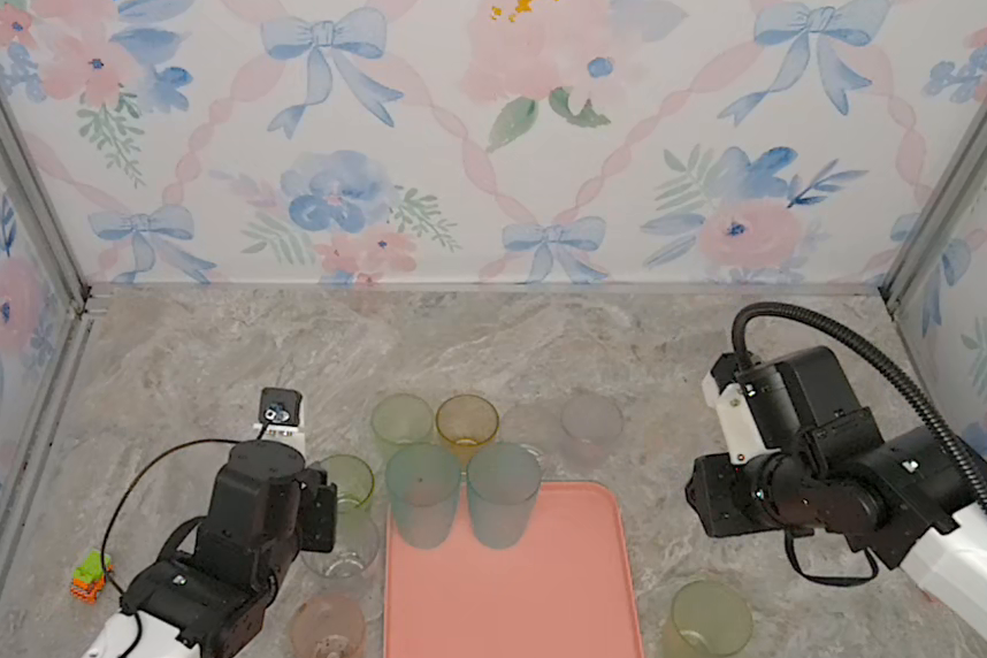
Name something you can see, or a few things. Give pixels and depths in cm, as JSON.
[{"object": "yellow green cup", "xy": [698, 627], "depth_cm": 91.0}, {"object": "bright green glass", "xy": [352, 474], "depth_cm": 96.5}, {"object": "pink tinted glass", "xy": [328, 635], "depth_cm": 90.7}, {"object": "amber yellow cup", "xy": [469, 413], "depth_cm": 102.7}, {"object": "clear textured cup", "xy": [595, 419], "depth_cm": 100.9}, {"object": "clear frosted cup", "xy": [544, 438], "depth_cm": 106.8}]
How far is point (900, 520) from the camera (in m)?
0.513
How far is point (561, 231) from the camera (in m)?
1.225
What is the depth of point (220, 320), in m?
1.212
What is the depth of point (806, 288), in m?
1.287
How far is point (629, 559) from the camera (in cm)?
96.7
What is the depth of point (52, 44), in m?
0.992
